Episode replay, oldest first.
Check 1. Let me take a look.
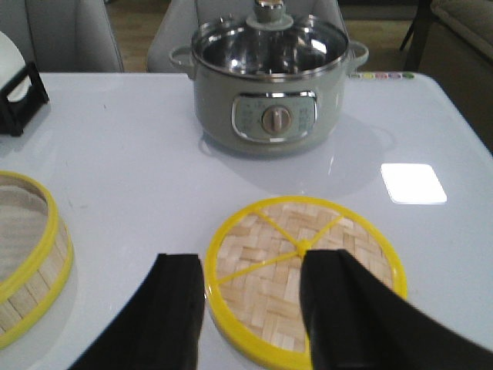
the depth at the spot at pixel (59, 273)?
~16.3 in

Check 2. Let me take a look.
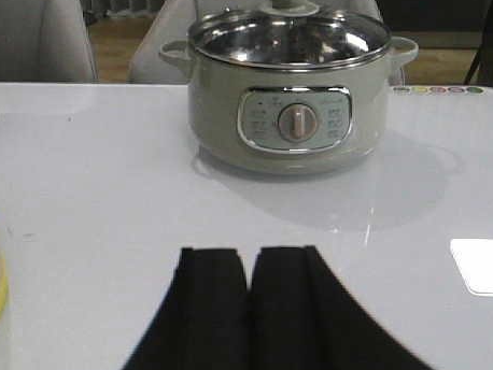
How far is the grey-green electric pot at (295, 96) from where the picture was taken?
~20.6 in

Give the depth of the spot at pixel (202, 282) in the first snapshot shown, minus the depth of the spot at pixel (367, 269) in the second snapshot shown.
-14.4 in

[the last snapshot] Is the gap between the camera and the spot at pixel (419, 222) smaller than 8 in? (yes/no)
no

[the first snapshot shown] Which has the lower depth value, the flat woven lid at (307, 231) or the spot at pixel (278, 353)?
the spot at pixel (278, 353)

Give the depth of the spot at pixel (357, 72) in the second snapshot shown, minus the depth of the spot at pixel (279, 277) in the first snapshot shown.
5.8 in

